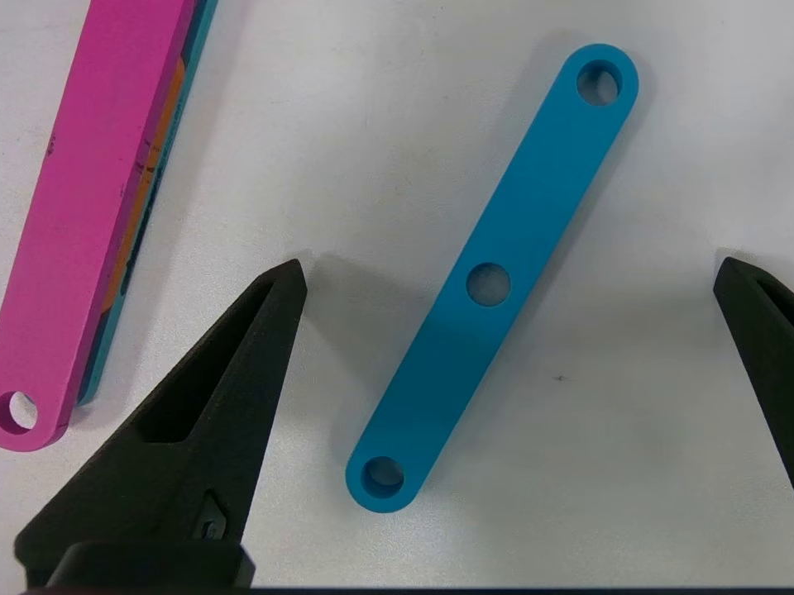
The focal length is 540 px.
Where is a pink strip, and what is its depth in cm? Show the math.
Location: (86, 223)
Endpoints: (31, 203), (124, 231)
Span in pixels = sqrt((124 - 31)^2 + (231 - 203)^2) = 97 px
Actual span ≈ 2.0 cm
Distance from the camera = focal length * actual span / span in pixels = 540 * 2.0 / 97 = 11.1 cm
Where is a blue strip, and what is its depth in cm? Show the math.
Location: (493, 282)
Endpoints: (367, 507), (618, 48)
Span in pixels = sqrt((618 - 367)^2 + (507 - 48)^2) = 523 px
Actual span ≈ 11.8 cm
Distance from the camera = focal length * actual span / span in pixels = 540 * 11.8 / 523 = 12.2 cm
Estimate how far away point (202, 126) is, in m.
0.130
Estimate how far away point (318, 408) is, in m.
0.133
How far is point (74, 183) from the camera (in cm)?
11.5
